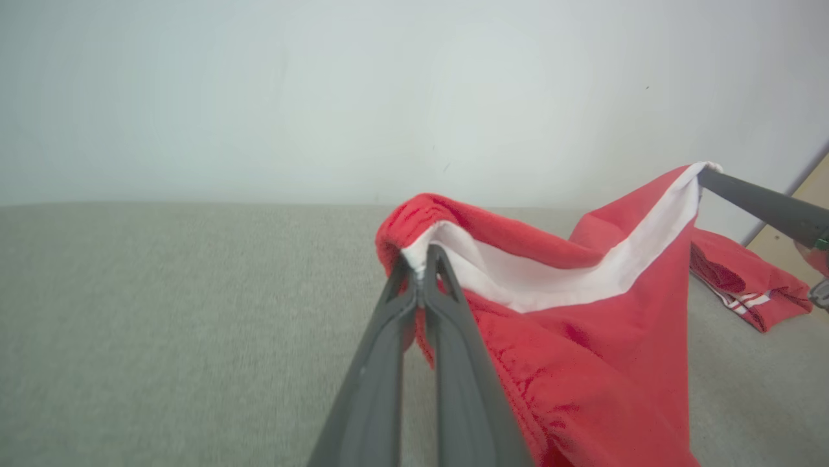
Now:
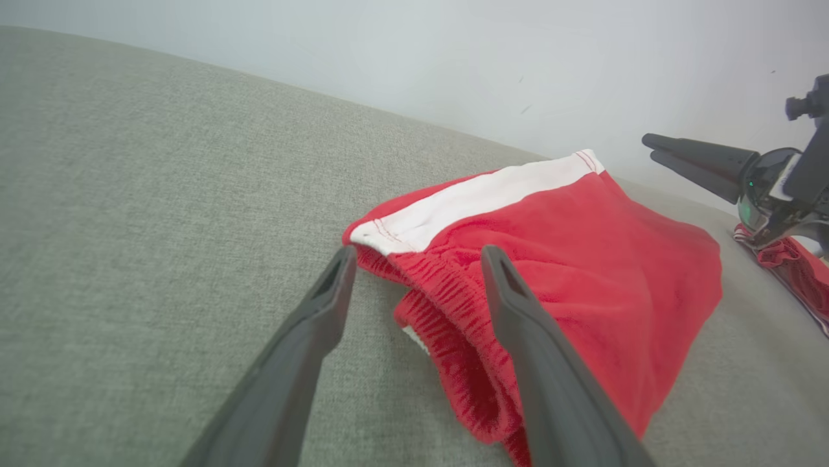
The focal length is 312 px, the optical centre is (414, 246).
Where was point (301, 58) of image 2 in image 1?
[241, 173]
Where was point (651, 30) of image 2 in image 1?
[521, 81]
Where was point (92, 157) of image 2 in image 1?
[80, 312]
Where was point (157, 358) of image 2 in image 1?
[142, 443]
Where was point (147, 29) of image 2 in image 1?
[108, 181]
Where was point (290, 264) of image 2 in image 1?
[230, 357]
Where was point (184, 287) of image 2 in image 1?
[156, 391]
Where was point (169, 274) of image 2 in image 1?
[144, 385]
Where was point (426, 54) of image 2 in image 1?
[343, 146]
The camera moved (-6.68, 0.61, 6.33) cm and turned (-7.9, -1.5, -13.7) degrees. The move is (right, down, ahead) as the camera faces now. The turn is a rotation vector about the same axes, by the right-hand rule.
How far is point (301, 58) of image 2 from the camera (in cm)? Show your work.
Match in image 1: (241, 173)
Lens distortion: small
With the camera's turn undone = (241, 173) rotated by (7.9, 1.5, 13.7) degrees = (271, 87)
Parallax in x = 271 - 301 = -30 px
Pixels from centre = 271 - 414 = -143 px
Depth = (focal length * move right - pixels from centre * move ahead) / parallax = (312 * (-6.68) - (-143) * 6.33) / (-30) = (-2084.16 - (-905.19)) / (-30) = -1178.97 / (-30) = 39.3 cm
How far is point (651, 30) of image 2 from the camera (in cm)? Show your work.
Match in image 1: (521, 81)
Lens distortion: too large to triangulate
Depth ~ 41.5 cm
